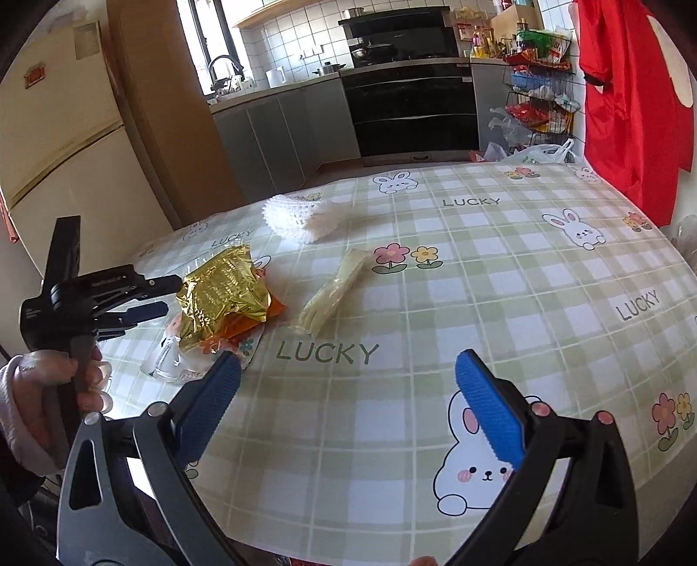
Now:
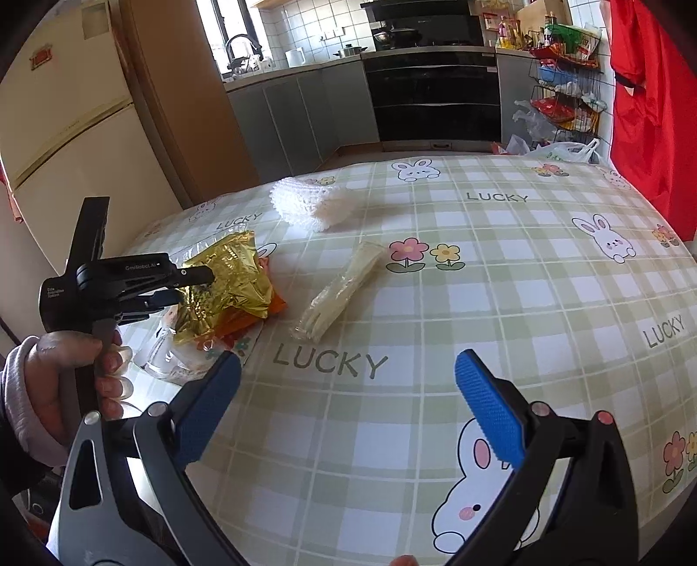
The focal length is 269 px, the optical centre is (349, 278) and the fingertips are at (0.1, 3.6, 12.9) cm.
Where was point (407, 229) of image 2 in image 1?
[389, 236]
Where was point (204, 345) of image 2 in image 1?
[211, 348]
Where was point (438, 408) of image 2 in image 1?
[427, 384]
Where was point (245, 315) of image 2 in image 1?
[247, 319]
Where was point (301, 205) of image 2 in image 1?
[292, 220]
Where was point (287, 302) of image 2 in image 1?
[285, 306]
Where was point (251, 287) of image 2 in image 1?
[250, 294]
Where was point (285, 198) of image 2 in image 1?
[276, 214]
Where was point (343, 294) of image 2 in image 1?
[335, 295]
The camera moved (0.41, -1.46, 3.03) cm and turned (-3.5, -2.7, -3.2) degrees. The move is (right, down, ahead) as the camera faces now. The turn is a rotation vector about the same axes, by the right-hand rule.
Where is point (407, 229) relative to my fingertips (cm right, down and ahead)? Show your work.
In image 1: (389, 236)
Lens distortion: small
Corrected for the turn = (389, 236) rotated by (3.5, 2.7, 3.2) degrees = (405, 221)
Parallax in y = 221 − 229 = -8 px, too small to triangulate
Estimated depth ≈ 30.2 cm
Right of the camera ≈ 6.7 cm
Down from the camera ≈ -5.7 cm
Offset = (right, down, depth) − fingertips = (6.7, -5.7, 30.2) − (0.1, 3.6, 12.9) = (6.6, -9.3, 17.3) cm
If I closed now, would that point be between the fingertips? no
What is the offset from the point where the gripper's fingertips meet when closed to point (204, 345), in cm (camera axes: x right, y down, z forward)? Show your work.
In image 1: (211, 348)
Lens distortion: significant, but it mostly cancels in the depth
Corrected for the turn = (211, 348) rotated by (3.5, 2.7, 3.2) degrees = (225, 322)
Parallax in y = 322 − 345 = -23 px
Pixels from centre = 322 − 278 = 44 px
Depth = (focal length × move down − pixels from centre × move ahead) ÷ parallax = (269 × (-1.46) − 44 × 3.03) ÷ (-23) = (-392.74 − 133.32) ÷ (-23) = -526.06 ÷ (-23) = 22.9 cm
Right of the camera ≈ -14.1 cm
Down from the camera ≈ 6.5 cm
Offset = (right, down, depth) − fingertips = (-14.1, 6.5, 22.9) − (0.1, 3.6, 12.9) = (-14.2, 2.9, 10.0) cm
If I closed now, would that point be between the fingertips? no
